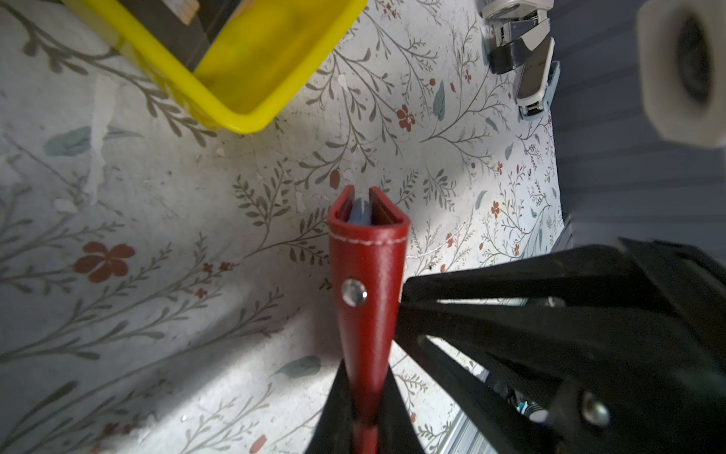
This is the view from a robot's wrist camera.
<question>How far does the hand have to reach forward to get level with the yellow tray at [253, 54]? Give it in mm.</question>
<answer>Close to 77 mm.</answer>
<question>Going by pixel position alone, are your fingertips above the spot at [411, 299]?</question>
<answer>No.</answer>
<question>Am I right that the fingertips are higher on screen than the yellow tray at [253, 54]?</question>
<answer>No.</answer>
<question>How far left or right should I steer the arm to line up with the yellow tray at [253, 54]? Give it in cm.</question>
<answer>Estimate: 5.0 cm to the left.</answer>
